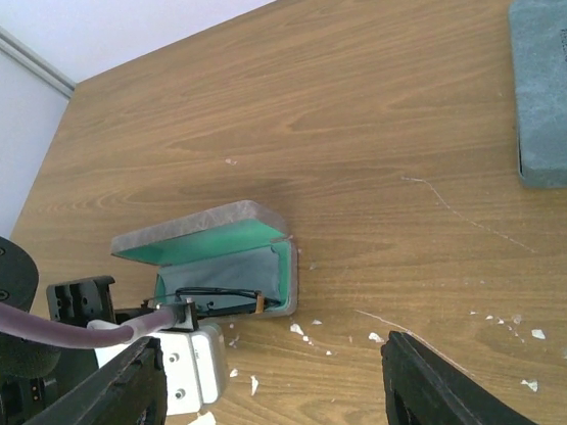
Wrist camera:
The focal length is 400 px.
I'd like the distance from the camera to the spot at pixel (316, 287). (in centimeters) Reply in plain English.

34.2 cm.

Tell me how far it is between the spot at pixel (474, 315) and the spot at pixel (316, 287). (in centimeters) Reply in plain English.

About 12.3 cm.

Camera distance of the spot at pixel (99, 159) in centimeters? Reply in plain English.

Somewhere near 62.1 cm.

Now find how far the spot at pixel (99, 159) is from the spot at pixel (367, 120). (in centimeters) Reply in plain English.

Looks like 43.7 cm.

the spot at pixel (367, 120) or the spot at pixel (210, 197) nearer to camera
Reply in plain English.

The spot at pixel (367, 120) is closer.

I need to know which of the spot at pixel (474, 315) and the spot at pixel (274, 176) is farther from the camera. Reply in plain English.

the spot at pixel (274, 176)

Could you work out the distance between the spot at pixel (210, 197) and the spot at pixel (274, 176) in centimeters? Reply in plain English.

Around 8.4 cm.

What's the depth of the spot at pixel (185, 380) in this frame in centimeters? Reply in plain English.

I'd say 21.4 cm.

